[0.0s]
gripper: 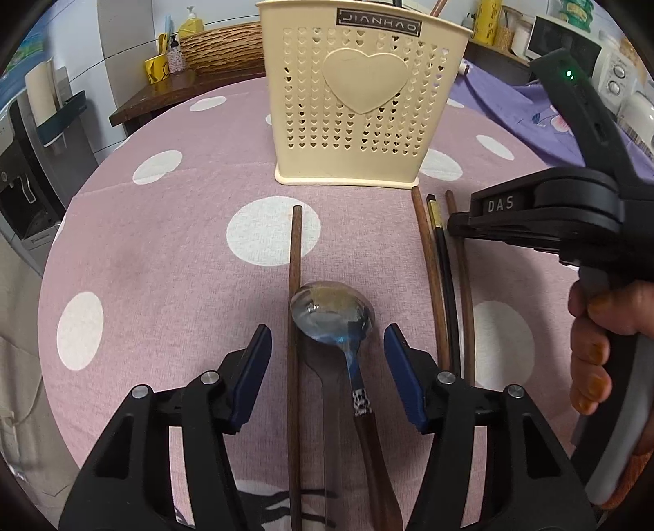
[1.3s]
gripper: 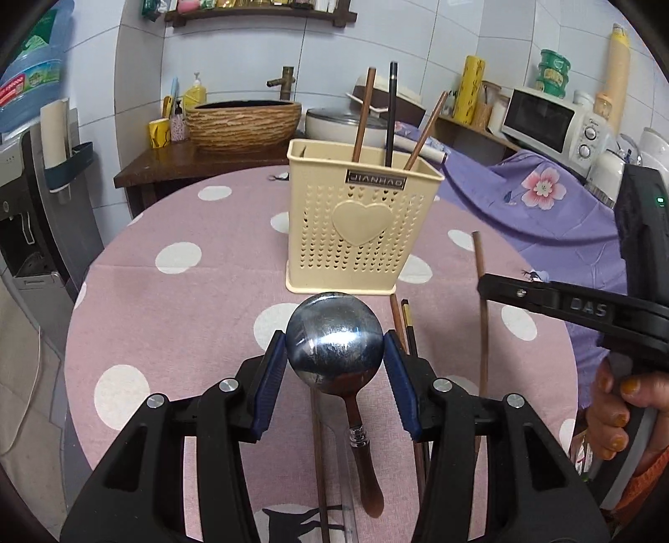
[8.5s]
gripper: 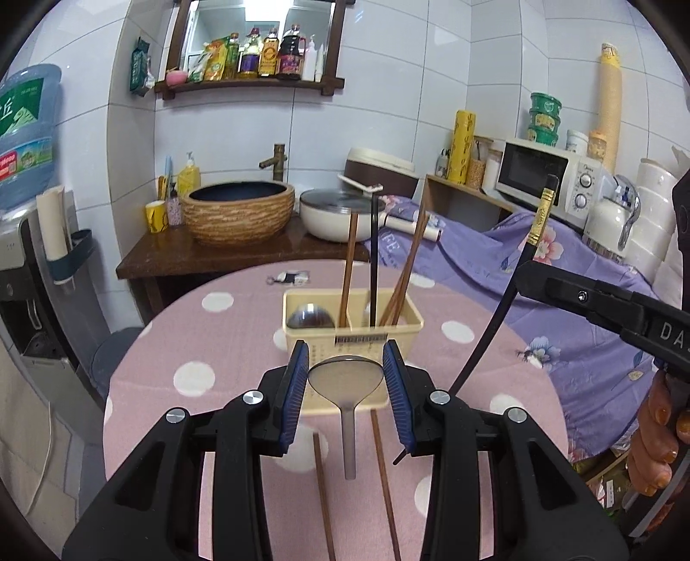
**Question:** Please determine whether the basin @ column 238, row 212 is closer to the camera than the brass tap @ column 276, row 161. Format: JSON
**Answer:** {"estimate": true}

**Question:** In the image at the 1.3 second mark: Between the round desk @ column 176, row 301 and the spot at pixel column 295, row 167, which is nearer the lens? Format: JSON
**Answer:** {"estimate": "spot at pixel column 295, row 167"}

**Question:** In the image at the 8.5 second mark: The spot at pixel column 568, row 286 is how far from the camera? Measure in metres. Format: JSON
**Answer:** {"estimate_m": 0.091}

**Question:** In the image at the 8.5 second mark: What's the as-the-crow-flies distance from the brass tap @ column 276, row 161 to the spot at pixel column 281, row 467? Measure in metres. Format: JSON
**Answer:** {"estimate_m": 0.966}

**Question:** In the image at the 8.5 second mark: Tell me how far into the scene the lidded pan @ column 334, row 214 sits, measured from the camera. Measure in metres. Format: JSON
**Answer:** {"estimate_m": 0.745}

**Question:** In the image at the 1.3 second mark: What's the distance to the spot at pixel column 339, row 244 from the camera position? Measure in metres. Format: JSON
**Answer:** {"estimate_m": 0.254}

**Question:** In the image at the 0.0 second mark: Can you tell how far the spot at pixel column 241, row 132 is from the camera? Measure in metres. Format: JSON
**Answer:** {"estimate_m": 0.269}

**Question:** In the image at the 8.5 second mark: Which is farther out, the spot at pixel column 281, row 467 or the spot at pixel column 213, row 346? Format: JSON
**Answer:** {"estimate": "spot at pixel column 213, row 346"}

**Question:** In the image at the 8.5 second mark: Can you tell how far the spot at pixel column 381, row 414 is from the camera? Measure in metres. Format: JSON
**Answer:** {"estimate_m": 0.330}

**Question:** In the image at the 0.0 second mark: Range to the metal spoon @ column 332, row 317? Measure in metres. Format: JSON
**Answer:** {"estimate_m": 0.126}

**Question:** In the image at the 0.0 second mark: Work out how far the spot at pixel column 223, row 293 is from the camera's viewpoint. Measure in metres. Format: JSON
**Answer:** {"estimate_m": 0.150}

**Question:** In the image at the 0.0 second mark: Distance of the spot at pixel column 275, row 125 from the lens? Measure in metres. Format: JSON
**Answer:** {"estimate_m": 0.166}

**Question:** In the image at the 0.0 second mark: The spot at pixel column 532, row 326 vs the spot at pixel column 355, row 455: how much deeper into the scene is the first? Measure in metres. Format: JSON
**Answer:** {"estimate_m": 0.042}

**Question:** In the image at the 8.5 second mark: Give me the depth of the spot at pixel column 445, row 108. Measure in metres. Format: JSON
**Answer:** {"estimate_m": 1.092}

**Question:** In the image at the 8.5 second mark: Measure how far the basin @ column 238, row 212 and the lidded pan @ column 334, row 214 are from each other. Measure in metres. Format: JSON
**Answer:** {"estimate_m": 0.271}

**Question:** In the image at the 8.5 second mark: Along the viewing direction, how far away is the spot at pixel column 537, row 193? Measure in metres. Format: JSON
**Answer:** {"estimate_m": 0.763}

